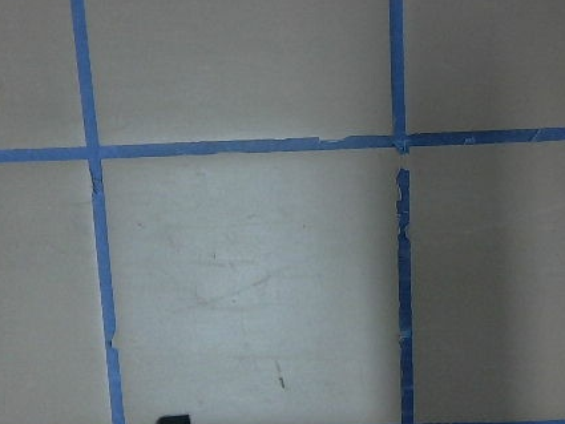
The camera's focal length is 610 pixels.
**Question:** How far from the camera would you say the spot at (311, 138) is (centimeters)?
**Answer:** Roughly 47.5 centimeters from the viewpoint.

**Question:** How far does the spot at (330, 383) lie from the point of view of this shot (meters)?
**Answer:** The camera is 0.509 meters from the spot at (330, 383).

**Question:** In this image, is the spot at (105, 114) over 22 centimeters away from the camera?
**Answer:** Yes

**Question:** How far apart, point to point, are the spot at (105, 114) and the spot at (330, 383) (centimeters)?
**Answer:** About 28.0 centimeters, straight-line.

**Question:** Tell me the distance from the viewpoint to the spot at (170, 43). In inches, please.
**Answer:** 18.6 inches or so.

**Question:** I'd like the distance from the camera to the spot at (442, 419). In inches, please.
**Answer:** Depth: 19.9 inches.

